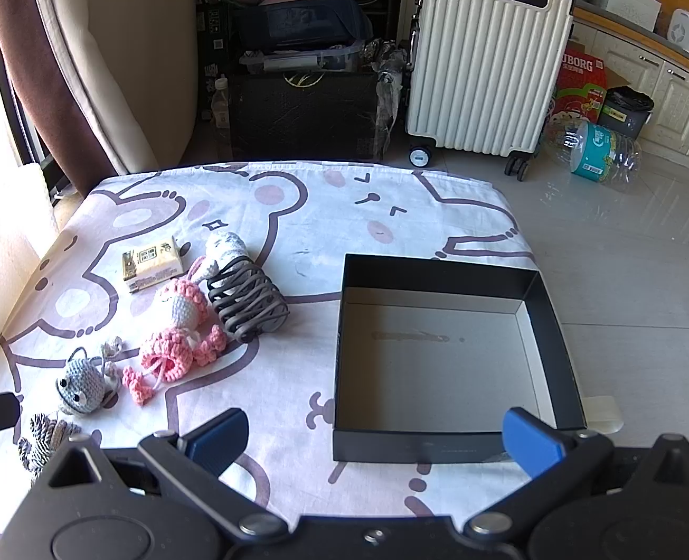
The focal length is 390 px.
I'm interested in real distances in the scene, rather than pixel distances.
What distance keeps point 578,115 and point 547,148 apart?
0.587ft

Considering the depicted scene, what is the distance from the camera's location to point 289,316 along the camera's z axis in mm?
404

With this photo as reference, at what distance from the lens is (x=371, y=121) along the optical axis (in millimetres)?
859

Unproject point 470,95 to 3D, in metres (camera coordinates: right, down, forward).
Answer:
(0.288, -0.446, 0.833)

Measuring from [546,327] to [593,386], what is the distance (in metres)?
0.323

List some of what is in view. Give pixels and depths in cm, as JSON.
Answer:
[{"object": "dark coiled clip", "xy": [247, 294], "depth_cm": 37.0}, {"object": "yellow tissue pack", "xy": [153, 263], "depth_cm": 42.4}, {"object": "white suitcase", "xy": [487, 53], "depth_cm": 74.8}, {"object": "grey crochet fish", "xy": [81, 383], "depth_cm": 29.6}, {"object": "empty black box", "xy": [440, 275], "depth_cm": 37.9}, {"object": "pink crochet doll", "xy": [176, 336], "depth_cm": 32.7}]

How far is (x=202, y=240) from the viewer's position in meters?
0.490

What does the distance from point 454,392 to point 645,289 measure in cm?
68.4

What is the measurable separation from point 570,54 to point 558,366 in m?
1.158

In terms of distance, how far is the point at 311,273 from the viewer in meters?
0.448

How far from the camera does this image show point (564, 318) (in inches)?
25.10

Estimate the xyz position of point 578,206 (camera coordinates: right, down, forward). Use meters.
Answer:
(0.612, -0.207, 0.901)

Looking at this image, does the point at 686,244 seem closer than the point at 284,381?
No

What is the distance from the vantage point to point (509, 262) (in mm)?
473

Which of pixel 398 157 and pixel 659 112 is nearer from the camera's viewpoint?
pixel 398 157

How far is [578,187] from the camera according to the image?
3.186 feet

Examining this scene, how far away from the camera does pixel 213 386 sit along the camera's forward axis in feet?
1.130

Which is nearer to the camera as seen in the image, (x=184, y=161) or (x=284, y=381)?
(x=284, y=381)
